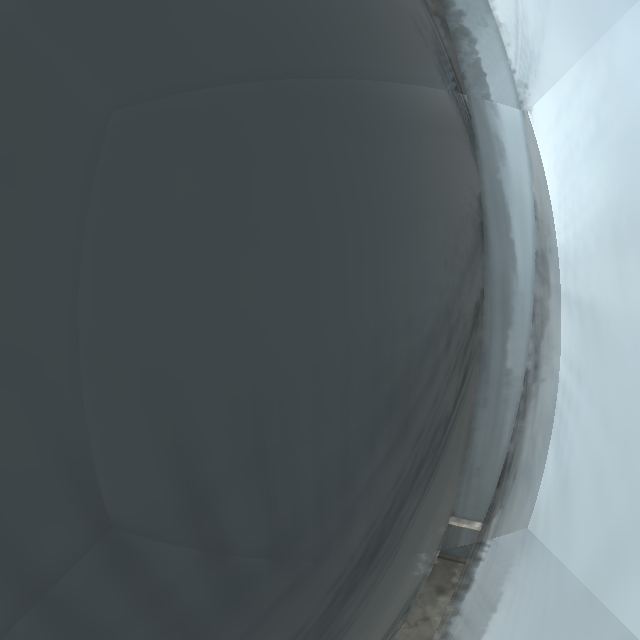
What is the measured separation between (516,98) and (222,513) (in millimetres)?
1048

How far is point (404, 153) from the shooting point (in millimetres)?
206

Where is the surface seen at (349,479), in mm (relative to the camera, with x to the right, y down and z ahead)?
(18, 97, 169)

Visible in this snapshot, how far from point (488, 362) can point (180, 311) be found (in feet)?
3.32

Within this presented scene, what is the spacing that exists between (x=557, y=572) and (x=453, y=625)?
0.71 m

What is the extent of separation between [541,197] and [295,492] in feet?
2.35

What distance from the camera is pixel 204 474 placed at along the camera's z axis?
84 mm

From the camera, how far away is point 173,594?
68 millimetres

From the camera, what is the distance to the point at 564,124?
0.716 feet

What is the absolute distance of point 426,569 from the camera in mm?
843

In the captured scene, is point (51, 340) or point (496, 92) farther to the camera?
point (496, 92)

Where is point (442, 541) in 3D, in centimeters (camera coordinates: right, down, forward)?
(60.1, 108.6, 115.1)

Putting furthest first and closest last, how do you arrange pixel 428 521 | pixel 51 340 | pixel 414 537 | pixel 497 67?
pixel 497 67 → pixel 428 521 → pixel 414 537 → pixel 51 340

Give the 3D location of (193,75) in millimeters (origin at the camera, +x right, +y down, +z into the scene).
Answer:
(-38, -72, 65)

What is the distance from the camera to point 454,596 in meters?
0.84

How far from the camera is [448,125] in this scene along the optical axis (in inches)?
14.51

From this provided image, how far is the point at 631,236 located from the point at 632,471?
132 millimetres

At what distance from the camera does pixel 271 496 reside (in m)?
0.11

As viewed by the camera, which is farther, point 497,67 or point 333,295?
point 497,67

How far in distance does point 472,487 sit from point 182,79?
4.623ft

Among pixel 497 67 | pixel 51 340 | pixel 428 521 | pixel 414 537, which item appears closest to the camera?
pixel 51 340

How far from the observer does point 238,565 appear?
0.312 ft

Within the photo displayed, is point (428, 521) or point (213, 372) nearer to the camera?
point (213, 372)
